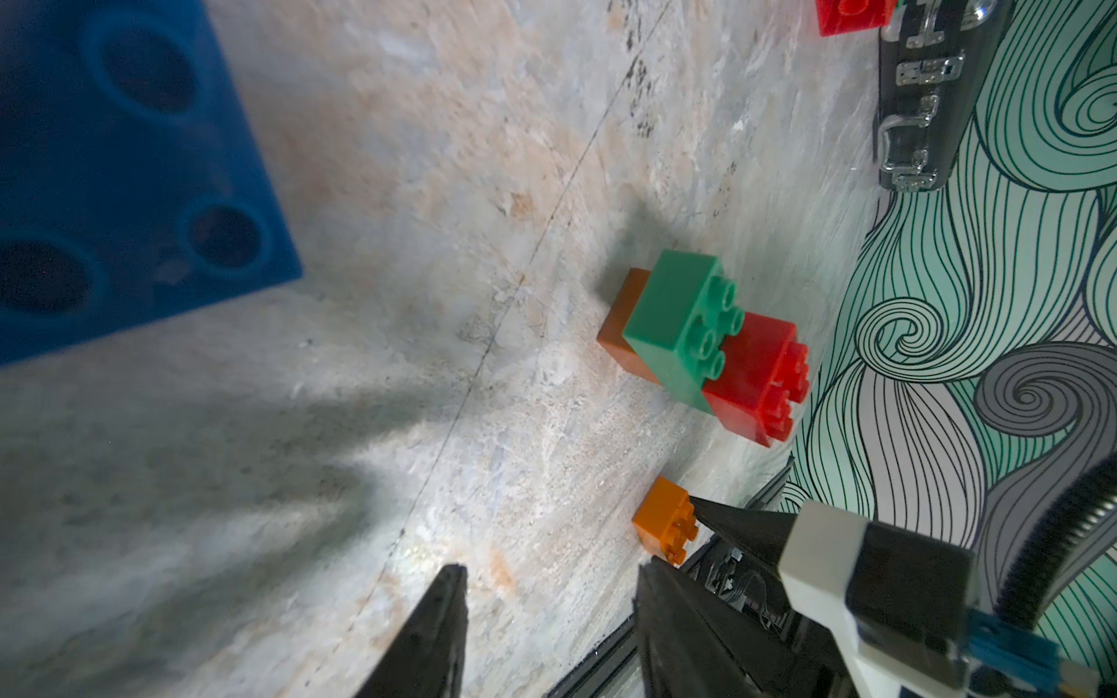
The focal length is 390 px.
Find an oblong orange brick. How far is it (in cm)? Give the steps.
Location: (664, 519)
Edges: (640, 506), (696, 537)
Size in pixels = √((696 - 640)² + (537 - 506)²) = 64 px
Real size ≈ 3.8 cm
Depth = focal length · real size / size in pixels = 390 · 3.8 / 64 = 23.2 cm
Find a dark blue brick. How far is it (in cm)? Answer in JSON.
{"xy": [121, 182], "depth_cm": 4.2}
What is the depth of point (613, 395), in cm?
17.2
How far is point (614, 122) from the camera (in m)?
0.125
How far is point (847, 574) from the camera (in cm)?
12.2
